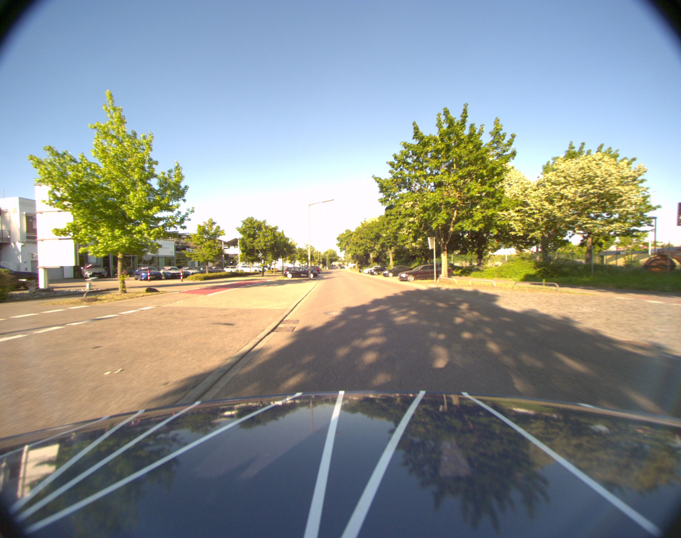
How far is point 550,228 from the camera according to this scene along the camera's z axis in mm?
19470

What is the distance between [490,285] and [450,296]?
530 centimetres

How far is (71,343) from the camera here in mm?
5068

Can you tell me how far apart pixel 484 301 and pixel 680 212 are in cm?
774

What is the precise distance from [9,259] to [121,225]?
1192 inches

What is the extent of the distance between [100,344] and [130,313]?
144 inches

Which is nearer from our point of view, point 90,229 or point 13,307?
point 13,307

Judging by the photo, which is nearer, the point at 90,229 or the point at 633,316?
the point at 633,316

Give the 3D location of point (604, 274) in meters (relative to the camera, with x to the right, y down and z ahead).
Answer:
(18.47, 0.17, 16.78)

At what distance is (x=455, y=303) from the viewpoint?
34.1ft

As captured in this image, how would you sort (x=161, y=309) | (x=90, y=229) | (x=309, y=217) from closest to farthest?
(x=161, y=309) < (x=90, y=229) < (x=309, y=217)

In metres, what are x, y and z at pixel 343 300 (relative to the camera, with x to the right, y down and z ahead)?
(0.10, 1.40, 11.43)

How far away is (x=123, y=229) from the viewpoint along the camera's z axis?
11.0 metres

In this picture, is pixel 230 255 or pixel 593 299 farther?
pixel 230 255

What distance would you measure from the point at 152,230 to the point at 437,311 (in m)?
14.3

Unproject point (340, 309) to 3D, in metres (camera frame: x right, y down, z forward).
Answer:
(-0.05, 1.44, 9.18)

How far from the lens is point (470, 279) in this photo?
76.2 feet

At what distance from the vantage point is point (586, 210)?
16940 millimetres

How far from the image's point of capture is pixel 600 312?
763cm

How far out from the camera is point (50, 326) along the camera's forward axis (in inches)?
250

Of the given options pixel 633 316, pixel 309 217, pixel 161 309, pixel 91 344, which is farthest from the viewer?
pixel 309 217

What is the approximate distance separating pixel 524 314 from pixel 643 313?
3.01 metres

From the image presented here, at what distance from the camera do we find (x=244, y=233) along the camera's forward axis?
33882 millimetres
